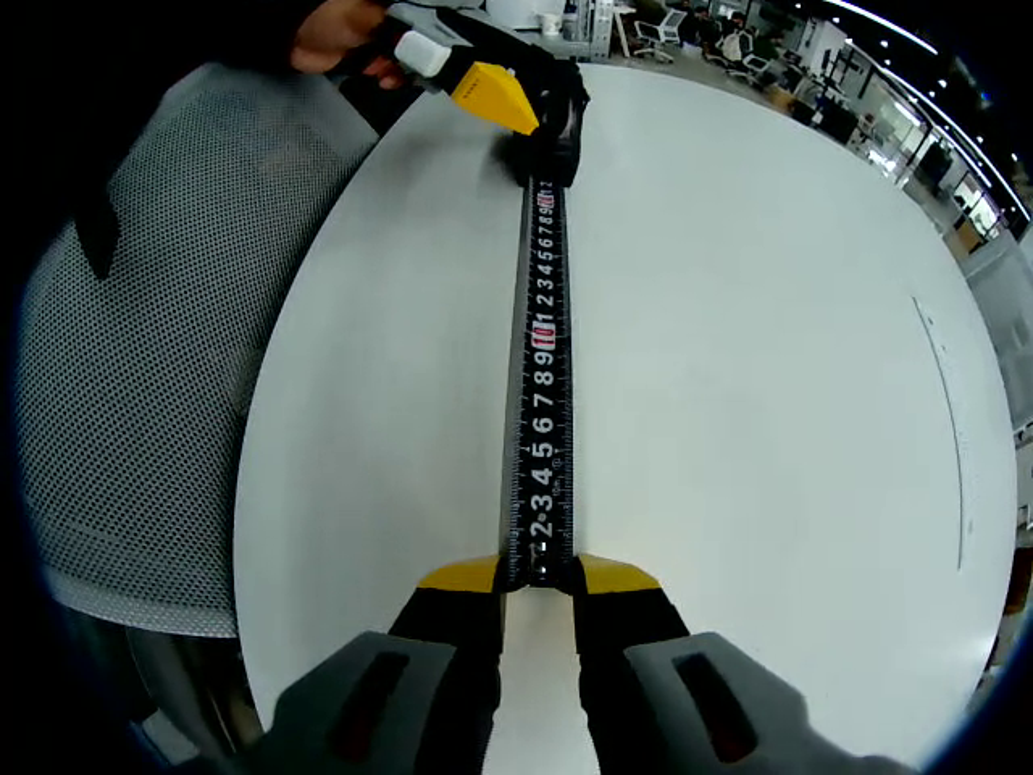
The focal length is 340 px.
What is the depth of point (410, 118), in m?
0.266
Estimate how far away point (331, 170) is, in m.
0.226
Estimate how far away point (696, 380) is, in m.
0.151
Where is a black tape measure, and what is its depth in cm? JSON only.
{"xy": [539, 552], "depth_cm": 10.7}
